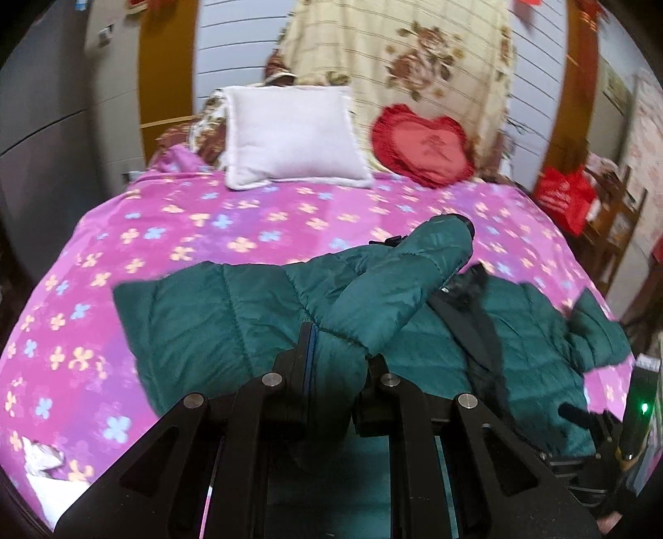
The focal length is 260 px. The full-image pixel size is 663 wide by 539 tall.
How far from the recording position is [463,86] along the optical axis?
2.346 feet

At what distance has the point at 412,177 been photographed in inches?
33.79

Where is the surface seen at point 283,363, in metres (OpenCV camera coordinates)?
(-0.017, 0.034, 0.089)

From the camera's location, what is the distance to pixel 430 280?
118mm

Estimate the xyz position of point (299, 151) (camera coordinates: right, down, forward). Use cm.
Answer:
(-7.6, -32.1, 62.8)

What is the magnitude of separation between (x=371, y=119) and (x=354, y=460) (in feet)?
3.24

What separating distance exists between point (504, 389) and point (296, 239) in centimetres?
40.5

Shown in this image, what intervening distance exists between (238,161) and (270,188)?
126mm

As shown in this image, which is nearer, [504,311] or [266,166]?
[504,311]

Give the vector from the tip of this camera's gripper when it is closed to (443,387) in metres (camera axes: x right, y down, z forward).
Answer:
(0.125, 0.090, 0.105)

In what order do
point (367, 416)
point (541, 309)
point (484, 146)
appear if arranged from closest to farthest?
point (367, 416) < point (541, 309) < point (484, 146)

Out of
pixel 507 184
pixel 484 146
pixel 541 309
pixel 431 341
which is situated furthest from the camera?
pixel 507 184

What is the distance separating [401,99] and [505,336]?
0.91 m

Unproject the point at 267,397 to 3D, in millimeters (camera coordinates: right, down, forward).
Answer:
(-19, 39, 71)

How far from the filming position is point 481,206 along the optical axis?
72.7cm

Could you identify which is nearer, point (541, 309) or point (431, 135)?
point (541, 309)

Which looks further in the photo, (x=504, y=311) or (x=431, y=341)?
(x=504, y=311)

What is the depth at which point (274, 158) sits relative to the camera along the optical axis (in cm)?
61.0

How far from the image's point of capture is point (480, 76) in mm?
652

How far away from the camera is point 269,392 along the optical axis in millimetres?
72

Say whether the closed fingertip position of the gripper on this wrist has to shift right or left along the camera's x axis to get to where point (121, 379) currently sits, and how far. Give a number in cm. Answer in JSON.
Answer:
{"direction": "left", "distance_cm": 25.1}

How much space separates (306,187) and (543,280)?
64.6 cm

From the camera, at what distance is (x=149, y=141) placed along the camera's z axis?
910mm

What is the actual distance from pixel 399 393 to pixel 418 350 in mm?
220

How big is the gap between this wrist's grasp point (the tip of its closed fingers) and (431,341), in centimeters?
20.5

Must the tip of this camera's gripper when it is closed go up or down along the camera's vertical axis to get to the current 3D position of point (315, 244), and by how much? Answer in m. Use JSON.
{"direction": "up", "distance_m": 0.081}

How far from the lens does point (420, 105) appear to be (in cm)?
81.6
